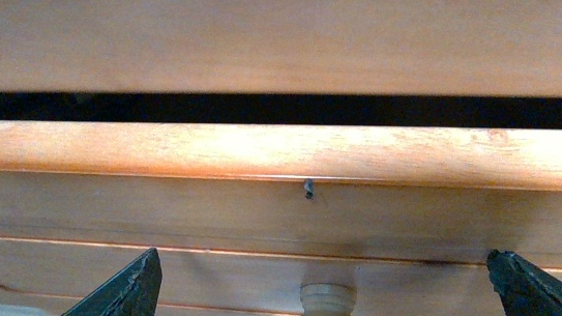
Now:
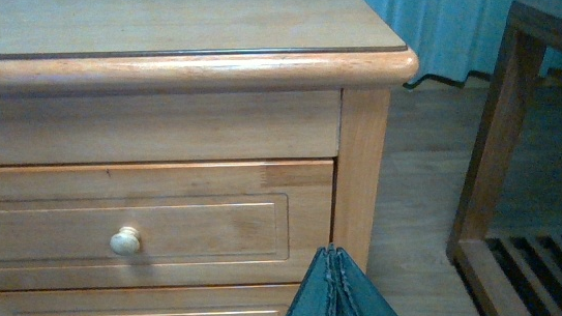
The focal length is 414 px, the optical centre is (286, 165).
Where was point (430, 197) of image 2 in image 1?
out of view
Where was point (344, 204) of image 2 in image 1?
out of view
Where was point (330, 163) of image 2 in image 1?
out of view
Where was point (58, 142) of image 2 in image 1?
[147, 40]
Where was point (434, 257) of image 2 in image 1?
out of view
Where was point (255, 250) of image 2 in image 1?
out of view
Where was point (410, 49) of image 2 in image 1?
out of view
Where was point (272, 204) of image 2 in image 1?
out of view
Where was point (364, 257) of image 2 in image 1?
out of view
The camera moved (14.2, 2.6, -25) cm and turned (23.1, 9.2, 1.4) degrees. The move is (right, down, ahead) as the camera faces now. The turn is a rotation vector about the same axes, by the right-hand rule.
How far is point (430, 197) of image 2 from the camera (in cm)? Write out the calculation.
Same point in image 1: out of view, so can't triangulate
Depth ≈ 96.4 cm
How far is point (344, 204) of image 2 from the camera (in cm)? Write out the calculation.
Same point in image 1: out of view, so can't triangulate
Depth ≈ 36.3 cm
